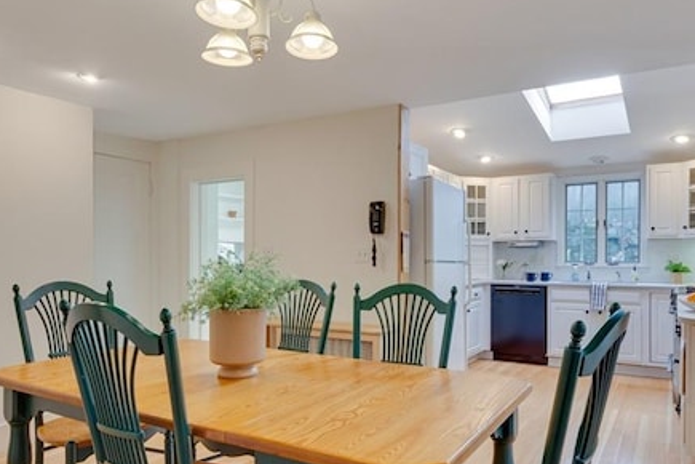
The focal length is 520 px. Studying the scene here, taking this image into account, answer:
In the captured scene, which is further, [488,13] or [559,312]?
[559,312]

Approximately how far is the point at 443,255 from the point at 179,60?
2.24 m

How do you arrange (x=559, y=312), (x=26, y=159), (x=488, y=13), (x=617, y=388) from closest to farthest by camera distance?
1. (x=488, y=13)
2. (x=26, y=159)
3. (x=617, y=388)
4. (x=559, y=312)

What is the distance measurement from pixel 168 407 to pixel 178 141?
154 inches

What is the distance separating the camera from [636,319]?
511 centimetres

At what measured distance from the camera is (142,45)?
2.75m

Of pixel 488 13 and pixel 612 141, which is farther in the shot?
pixel 612 141

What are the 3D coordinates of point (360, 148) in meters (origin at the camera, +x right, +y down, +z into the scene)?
(0.09, -0.62, 3.92)

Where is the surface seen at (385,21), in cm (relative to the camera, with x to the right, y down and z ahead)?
(18, -96, 244)

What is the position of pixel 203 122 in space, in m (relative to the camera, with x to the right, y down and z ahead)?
(-1.18, -0.89, 4.33)

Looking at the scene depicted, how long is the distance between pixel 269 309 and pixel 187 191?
3335 mm

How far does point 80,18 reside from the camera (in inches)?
95.7

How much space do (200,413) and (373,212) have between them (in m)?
2.48

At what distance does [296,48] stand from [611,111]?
3845 mm

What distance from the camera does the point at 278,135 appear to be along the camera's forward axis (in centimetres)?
433

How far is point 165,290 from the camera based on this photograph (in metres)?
4.95

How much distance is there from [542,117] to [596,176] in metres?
1.93

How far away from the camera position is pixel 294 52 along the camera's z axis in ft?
6.18

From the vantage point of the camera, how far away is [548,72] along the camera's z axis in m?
3.07

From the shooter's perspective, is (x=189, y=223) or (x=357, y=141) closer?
(x=357, y=141)

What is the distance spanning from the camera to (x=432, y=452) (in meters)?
1.13

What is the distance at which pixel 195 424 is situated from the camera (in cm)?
134

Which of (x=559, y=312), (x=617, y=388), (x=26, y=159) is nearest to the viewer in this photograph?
(x=26, y=159)
